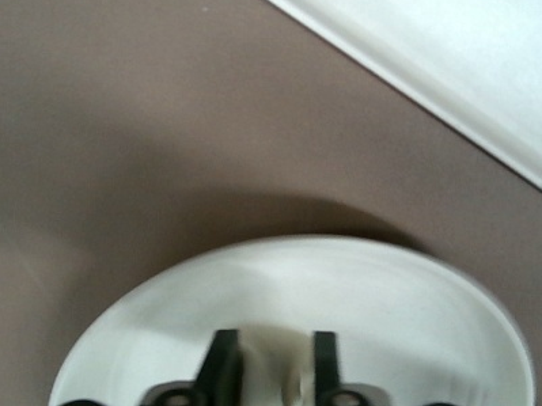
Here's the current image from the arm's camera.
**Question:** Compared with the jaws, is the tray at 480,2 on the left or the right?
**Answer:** right

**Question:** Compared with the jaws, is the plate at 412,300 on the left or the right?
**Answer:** right

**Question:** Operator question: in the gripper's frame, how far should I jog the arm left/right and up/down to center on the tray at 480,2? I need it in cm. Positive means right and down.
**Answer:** 6.5, -11.9

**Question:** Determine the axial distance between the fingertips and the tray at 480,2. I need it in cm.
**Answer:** 1.4

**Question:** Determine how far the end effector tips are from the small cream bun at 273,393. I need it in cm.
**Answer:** 0.9

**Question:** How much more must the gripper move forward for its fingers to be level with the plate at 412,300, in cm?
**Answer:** 2.4

